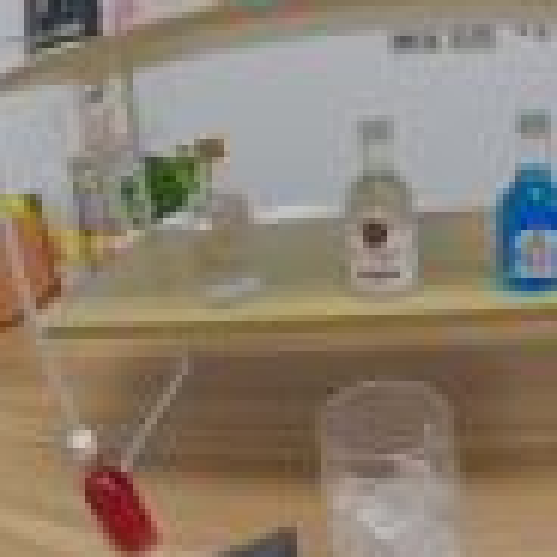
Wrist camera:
Q1. The spot at pixel column 305, row 51 vs the spot at pixel column 402, row 378: is the first one farther from the camera?
1. Yes
2. No
A1. 1

Q2. Range to the spot at pixel column 499, row 75?
1. 4.1 feet
2. 5.9 feet
A2. 2

Q3. What's the range from the camera to the spot at pixel column 511, row 69?
1. 4.0 feet
2. 5.8 feet
3. 2.8 feet
A3. 2

